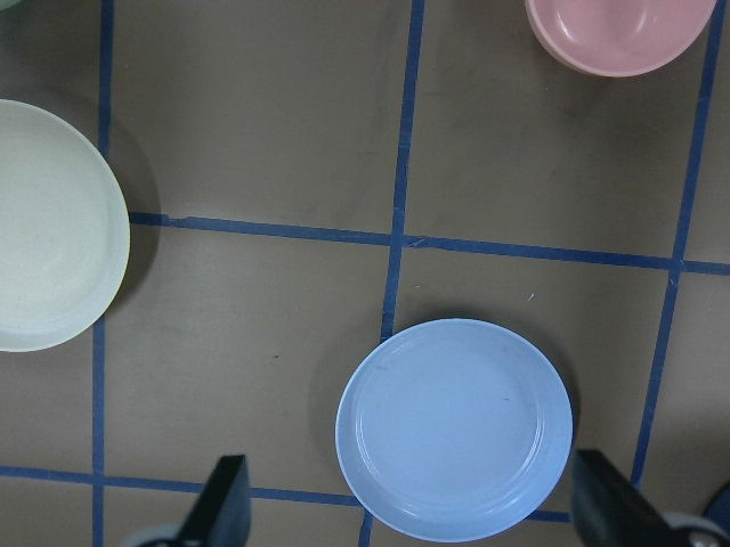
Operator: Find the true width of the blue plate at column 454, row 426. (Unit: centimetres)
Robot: Roughly 20 cm
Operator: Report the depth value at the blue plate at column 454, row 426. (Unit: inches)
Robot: Roughly 18 in
